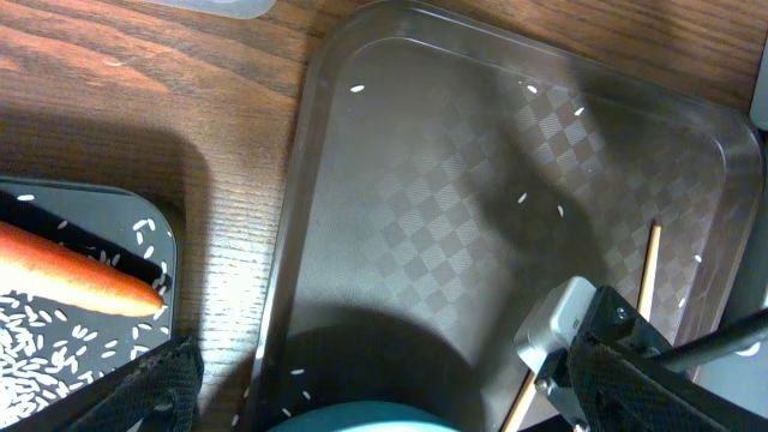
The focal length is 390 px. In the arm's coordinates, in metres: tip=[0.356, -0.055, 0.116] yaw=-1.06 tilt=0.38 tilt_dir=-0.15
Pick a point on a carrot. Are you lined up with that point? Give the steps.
Carrot: at (46, 270)
Where the gripper would land: (331, 243)
Offset right in the picture ≈ -0.126 m
Offset up in the picture ≈ -0.003 m
Picture right, in the arm's axes = (cos(yaw), sin(yaw)) = (cos(-1.06), sin(-1.06)) = (0.489, -0.872)
Picture up, in the arm's axes = (-sin(yaw), cos(yaw)) = (0.872, 0.489)
Move = offset right × picture right + offset up × picture up = -0.126 × (0.489, -0.872) + (-0.003) × (0.872, 0.489) = (-0.064, 0.108) m
Target = tip + move = (0.356, -0.055) + (-0.064, 0.108) = (0.292, 0.053) m
Distance to move = √((-0.064)² + 0.108²) = 0.126 m
Lined up (within 0.02 m)? 0.126 ≥ 0.02, so no
